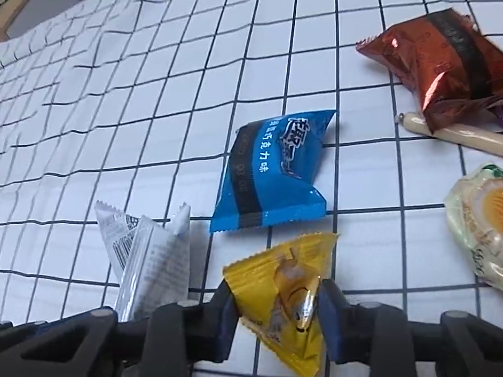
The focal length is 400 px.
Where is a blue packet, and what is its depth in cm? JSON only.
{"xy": [275, 173], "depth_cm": 20.3}
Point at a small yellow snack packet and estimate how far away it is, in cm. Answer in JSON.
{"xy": [288, 290], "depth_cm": 13.9}
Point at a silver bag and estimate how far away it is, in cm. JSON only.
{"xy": [149, 258], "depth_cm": 19.2}
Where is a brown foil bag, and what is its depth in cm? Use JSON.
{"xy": [443, 61], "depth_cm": 19.1}
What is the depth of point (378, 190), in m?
0.22
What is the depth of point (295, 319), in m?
0.14
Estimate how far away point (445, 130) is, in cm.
21.8
